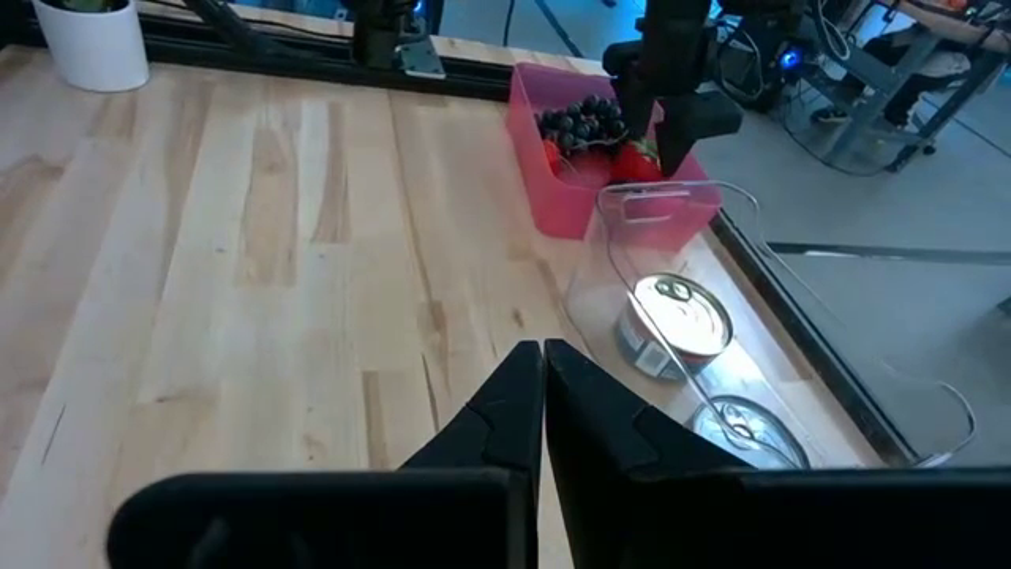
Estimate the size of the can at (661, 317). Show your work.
True span: about 7.7 cm
Endpoints: (634, 291), (707, 363)
Apparent span = sqrt((707 - 634)^2 + (363 - 291)^2) = 103 px
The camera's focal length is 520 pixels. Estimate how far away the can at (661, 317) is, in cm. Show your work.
Depth = focal length * true span / apparent span = 520 * 7.7 / 103 = 38.9 cm
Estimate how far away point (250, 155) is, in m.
0.482
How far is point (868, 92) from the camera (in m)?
3.088
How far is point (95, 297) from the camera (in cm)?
34.1
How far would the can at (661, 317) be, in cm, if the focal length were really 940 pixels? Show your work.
Depth = focal length * true span / apparent span = 940 * 7.7 / 103 = 70.3 cm
